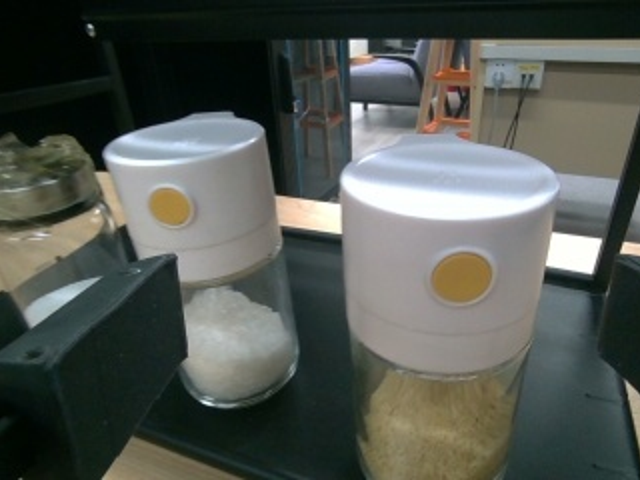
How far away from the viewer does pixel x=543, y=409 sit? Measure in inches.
7.7 inches.

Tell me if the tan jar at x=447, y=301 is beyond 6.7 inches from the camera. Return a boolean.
false

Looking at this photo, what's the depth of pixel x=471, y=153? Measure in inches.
The camera is 5.2 inches from pixel x=471, y=153.

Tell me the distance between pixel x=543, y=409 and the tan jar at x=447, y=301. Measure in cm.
~13.4 centimetres

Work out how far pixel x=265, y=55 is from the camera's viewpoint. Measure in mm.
Its depth is about 1297 millimetres.

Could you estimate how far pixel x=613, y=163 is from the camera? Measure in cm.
Roughly 130.0 centimetres from the viewpoint.

